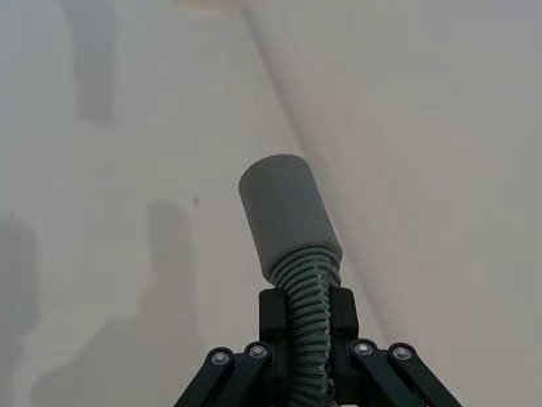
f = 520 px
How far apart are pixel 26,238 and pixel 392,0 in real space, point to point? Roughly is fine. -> 0.36 meters
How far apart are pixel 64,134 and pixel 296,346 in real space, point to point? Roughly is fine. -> 0.18 meters
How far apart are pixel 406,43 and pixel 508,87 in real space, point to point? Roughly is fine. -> 0.10 meters
